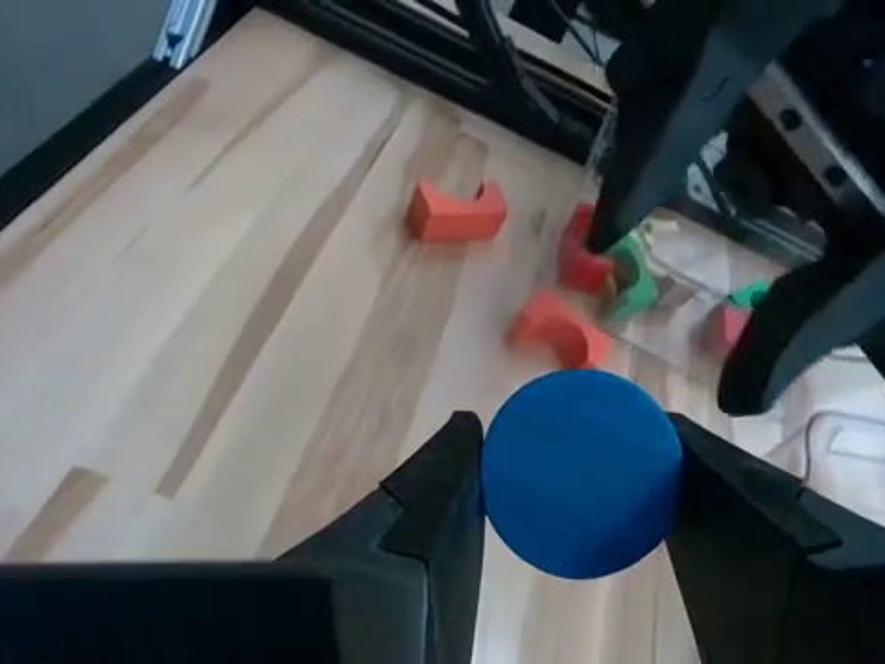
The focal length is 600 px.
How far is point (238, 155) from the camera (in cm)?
38.7
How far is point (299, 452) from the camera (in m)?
0.302
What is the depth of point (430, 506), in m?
0.070
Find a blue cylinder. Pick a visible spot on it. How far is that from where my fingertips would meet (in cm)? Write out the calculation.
Where the fingertips would meet: at (576, 436), depth: about 10.9 cm
Blue cylinder: at (581, 469), depth: about 8.7 cm
Forward = object depth - fingertip depth = 8.7 - 10.9 = -2.2 cm
Right of the fingertips: about -0.1 cm
Down from the fingertips: about 0.1 cm
Distance = sqrt(forward^2 + right^2 + down^2) = sqrt((-2.2)^2 + (-0.1)^2 + 0.1^2) = 2.2 cm
